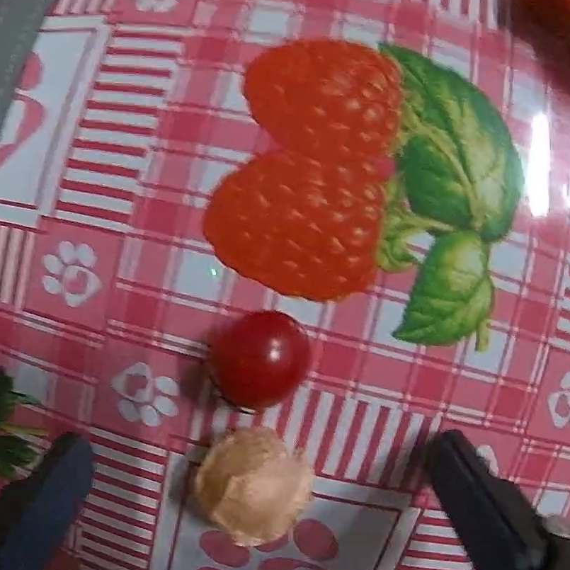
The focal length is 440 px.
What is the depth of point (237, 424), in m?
0.104
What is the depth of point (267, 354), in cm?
9.5
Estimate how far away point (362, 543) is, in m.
0.104
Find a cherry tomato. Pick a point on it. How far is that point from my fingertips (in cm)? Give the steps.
Where the fingertips would meet: at (263, 436), depth: about 12.9 cm
Cherry tomato: at (256, 358), depth: about 9.5 cm
Ahead = object depth - fingertip depth = 9.5 - 12.9 = -3.4 cm
Right of the fingertips: about -0.2 cm
Down from the fingertips: about -2.7 cm
Distance = sqrt(ahead^2 + right^2 + down^2) = sqrt((-3.4)^2 + (-0.2)^2 + (-2.7)^2) = 4.3 cm
